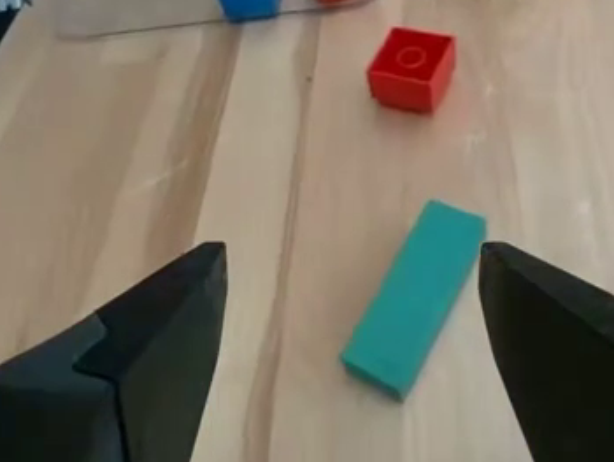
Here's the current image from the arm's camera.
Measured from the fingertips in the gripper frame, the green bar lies 3.2 cm right, 5.8 cm down and 7.9 cm forward.
